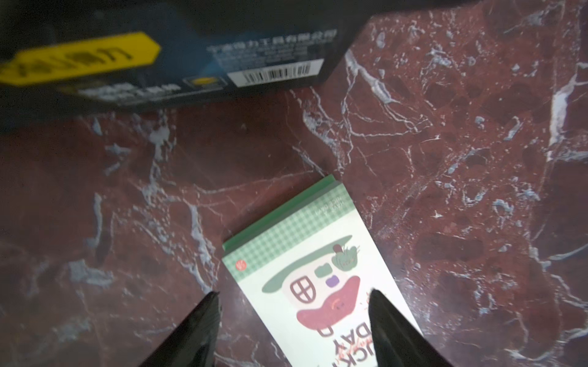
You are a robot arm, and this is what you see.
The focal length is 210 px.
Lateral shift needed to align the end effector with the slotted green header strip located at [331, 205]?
Right: 2.4 cm
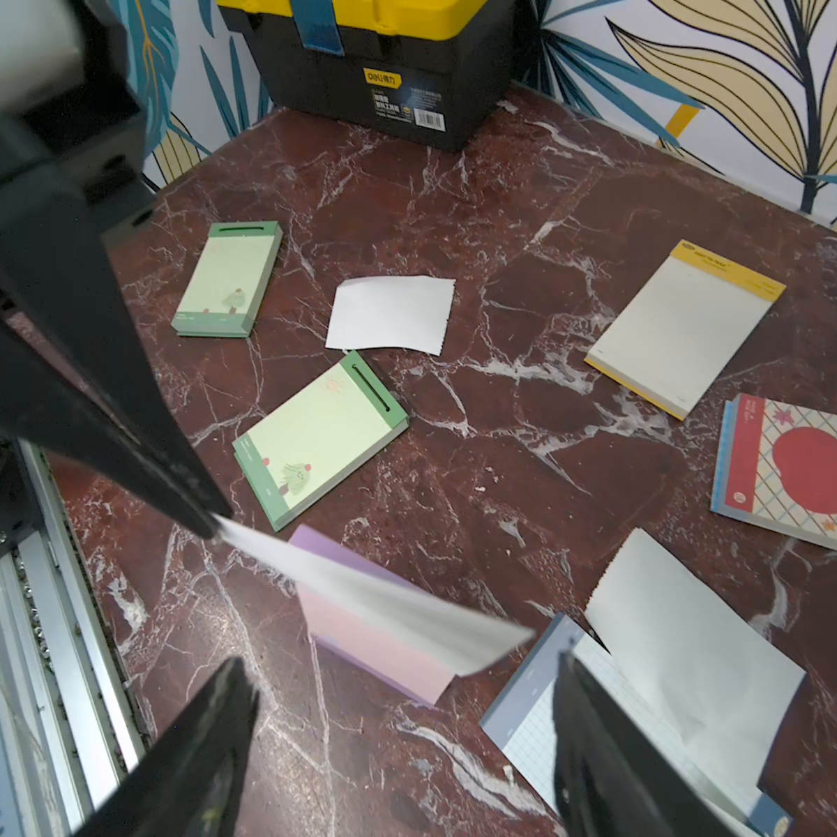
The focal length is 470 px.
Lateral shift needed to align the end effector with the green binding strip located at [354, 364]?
Left: 4.4 cm
